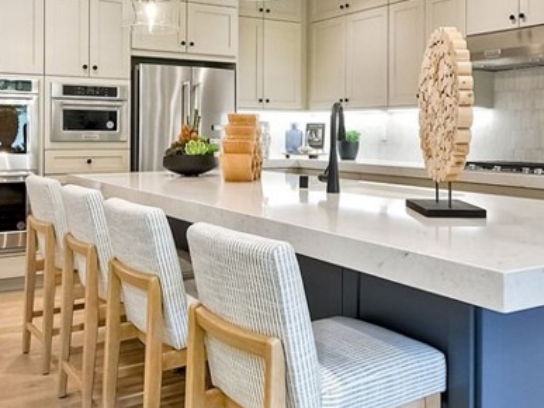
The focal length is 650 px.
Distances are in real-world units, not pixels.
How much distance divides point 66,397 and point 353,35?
12.4ft

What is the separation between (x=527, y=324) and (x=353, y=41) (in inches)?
163

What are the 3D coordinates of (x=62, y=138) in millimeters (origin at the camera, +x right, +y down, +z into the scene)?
(-1525, -490, 4688)

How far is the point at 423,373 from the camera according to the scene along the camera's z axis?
160cm

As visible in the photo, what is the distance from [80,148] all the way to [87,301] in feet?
8.31

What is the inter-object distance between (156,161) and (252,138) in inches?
90.9

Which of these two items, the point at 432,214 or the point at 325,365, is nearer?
the point at 325,365

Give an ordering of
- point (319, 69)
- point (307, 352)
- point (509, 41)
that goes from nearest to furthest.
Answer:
point (307, 352), point (509, 41), point (319, 69)

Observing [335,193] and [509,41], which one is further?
[509,41]

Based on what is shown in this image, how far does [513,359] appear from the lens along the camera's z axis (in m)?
1.67

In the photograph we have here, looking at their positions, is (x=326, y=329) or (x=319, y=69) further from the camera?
(x=319, y=69)

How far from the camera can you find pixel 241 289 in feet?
4.82

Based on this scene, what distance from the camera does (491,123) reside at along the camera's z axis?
4719 millimetres

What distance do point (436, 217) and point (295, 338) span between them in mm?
681

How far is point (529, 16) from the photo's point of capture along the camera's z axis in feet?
13.1

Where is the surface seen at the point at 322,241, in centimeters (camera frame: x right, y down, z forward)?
(12, 8, 160)

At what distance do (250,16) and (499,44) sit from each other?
7.68 feet

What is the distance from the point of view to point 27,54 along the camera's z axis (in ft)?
14.8

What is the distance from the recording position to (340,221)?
1.76 meters

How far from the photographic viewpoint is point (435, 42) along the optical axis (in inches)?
75.9

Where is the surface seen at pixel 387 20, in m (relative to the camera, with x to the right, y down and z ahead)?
(0.92, -1.48, 5.11)

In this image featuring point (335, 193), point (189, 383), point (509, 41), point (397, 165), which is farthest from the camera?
point (397, 165)

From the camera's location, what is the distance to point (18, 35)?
175 inches
